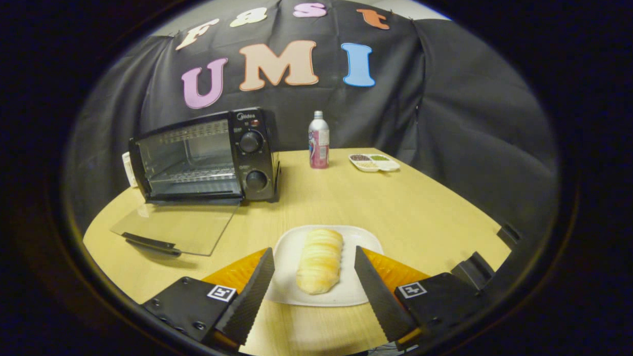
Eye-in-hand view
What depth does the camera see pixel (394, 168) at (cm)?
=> 50.0 centimeters
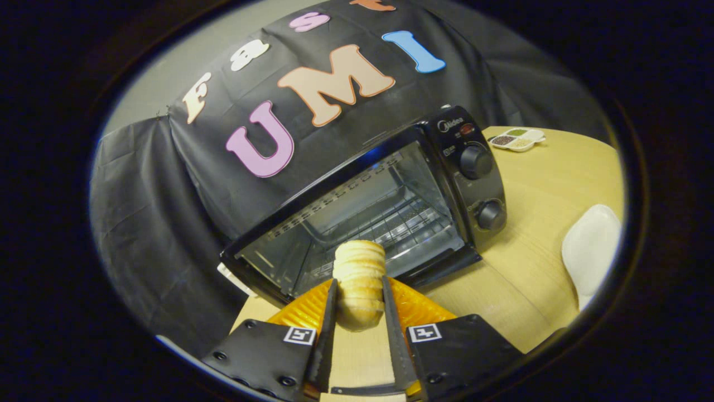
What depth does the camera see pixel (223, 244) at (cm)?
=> 69.1 centimeters
